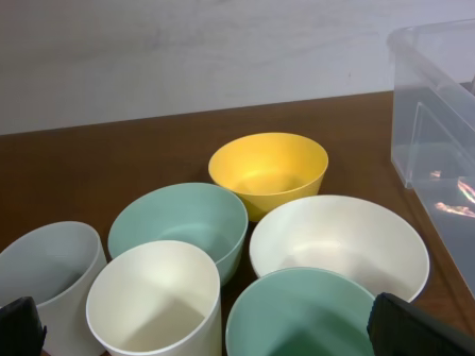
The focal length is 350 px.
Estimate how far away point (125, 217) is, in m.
0.31
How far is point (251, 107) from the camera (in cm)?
58.6
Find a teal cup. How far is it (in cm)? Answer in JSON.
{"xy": [297, 338], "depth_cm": 21.3}
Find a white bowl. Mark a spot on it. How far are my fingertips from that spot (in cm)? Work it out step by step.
Where the fingertips would meet: at (206, 314), depth ≈ 9.5 cm
White bowl: at (332, 233), depth ≈ 29.6 cm
Ahead = object depth − fingertip depth = 29.6 − 9.5 = 20.1 cm
Right of the fingertips ≈ 10.6 cm
Down from the fingertips ≈ 0.1 cm
Straight-line distance = √(ahead² + right² + down²) = √(20.1² + 10.6² + 0.1²) = 22.7 cm
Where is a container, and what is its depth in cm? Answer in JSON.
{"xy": [471, 64], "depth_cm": 34.5}
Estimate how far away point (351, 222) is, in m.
0.28
